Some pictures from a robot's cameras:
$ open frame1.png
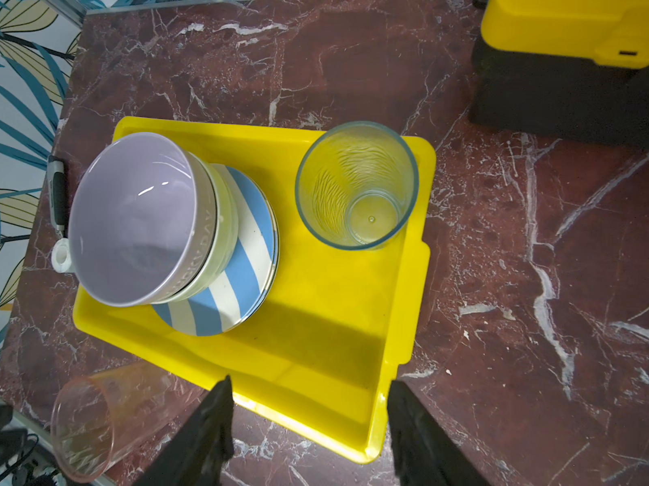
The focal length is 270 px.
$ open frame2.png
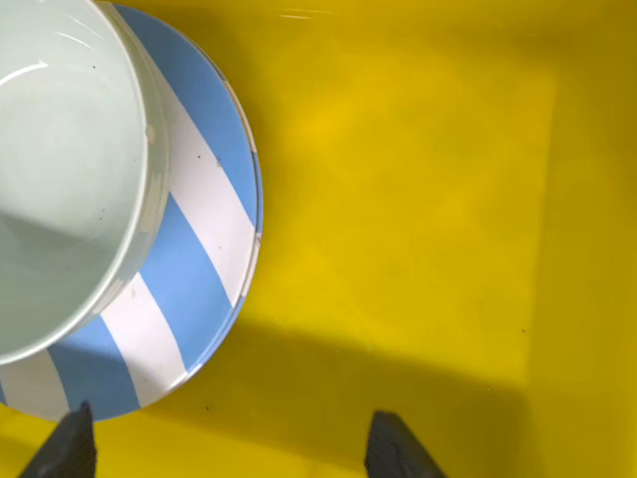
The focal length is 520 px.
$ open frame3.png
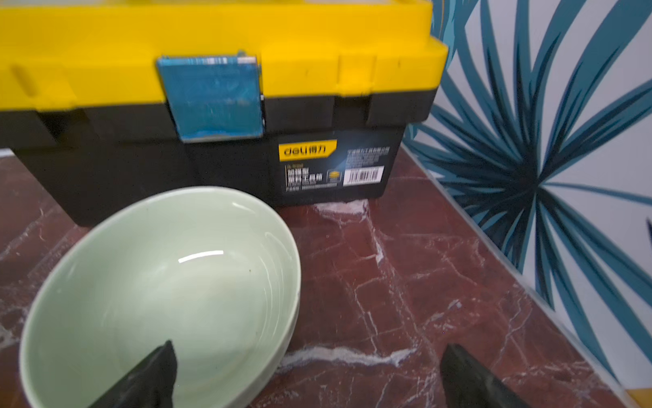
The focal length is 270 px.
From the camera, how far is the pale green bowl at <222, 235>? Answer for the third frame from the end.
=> ~261 millimetres
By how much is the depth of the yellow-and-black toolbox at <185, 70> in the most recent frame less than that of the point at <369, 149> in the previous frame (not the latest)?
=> 107 millimetres
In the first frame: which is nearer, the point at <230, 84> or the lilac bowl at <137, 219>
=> the lilac bowl at <137, 219>
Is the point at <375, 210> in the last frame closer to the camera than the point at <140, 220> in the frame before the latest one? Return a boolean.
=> false
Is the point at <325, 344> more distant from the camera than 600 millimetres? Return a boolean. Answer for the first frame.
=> false
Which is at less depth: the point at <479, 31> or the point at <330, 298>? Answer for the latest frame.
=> the point at <330, 298>
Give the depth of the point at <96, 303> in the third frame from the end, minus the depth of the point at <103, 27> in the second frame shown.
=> 132 millimetres
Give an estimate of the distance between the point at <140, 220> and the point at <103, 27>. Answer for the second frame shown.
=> ~75 millimetres
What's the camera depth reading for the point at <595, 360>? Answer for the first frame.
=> ~266 millimetres
